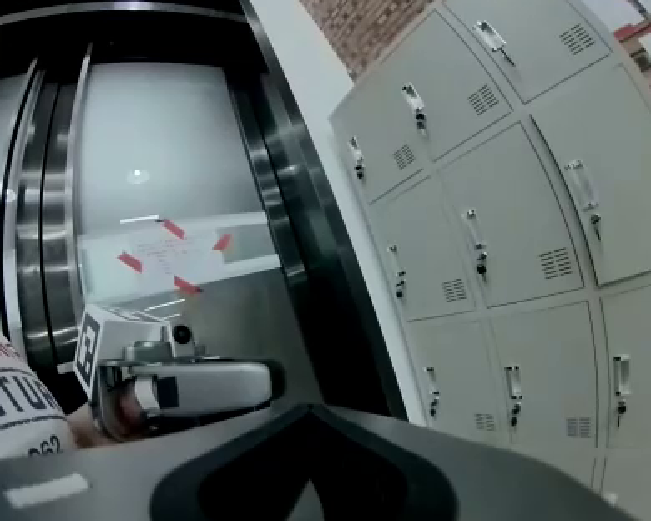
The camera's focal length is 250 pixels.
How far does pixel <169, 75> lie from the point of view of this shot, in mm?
954 millimeters

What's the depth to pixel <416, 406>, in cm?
82.6 centimeters

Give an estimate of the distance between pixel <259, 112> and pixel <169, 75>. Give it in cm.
48.6 centimeters

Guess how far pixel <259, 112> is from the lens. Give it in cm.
110.3 centimeters

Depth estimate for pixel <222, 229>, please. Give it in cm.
88.2 centimeters

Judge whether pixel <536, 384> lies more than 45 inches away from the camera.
no

